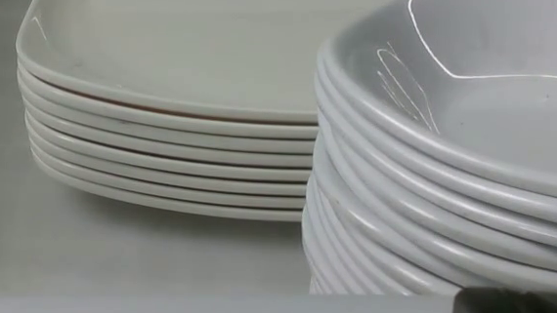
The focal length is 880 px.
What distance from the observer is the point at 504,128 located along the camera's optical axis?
252 millimetres

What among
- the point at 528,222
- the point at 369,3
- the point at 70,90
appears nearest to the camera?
the point at 528,222

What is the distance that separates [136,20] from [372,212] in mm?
215

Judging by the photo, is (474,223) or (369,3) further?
(369,3)

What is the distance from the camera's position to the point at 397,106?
0.809 feet

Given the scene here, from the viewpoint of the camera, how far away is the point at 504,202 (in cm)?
19.5

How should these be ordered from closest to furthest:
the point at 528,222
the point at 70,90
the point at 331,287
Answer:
the point at 528,222 → the point at 331,287 → the point at 70,90

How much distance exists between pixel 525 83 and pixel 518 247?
0.086 m

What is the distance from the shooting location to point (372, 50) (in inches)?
9.84

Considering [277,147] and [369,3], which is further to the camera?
[369,3]

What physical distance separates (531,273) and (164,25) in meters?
0.245

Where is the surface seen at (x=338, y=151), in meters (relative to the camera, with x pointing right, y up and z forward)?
(0.015, 0.001, 0.230)

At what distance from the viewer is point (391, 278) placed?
0.224 m

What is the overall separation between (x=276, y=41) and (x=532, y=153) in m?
0.187

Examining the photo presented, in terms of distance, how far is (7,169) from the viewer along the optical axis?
40.6 cm

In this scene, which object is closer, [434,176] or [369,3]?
[434,176]

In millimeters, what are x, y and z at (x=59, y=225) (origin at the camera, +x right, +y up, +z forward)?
(-94, -30, 373)

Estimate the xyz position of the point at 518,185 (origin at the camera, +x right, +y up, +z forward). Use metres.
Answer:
(0.051, -0.006, 0.195)

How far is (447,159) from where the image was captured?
0.202 meters

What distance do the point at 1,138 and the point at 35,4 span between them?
85 millimetres

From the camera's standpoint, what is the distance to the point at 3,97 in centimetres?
46.0

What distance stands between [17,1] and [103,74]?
0.233 metres

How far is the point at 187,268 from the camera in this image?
1.170 feet
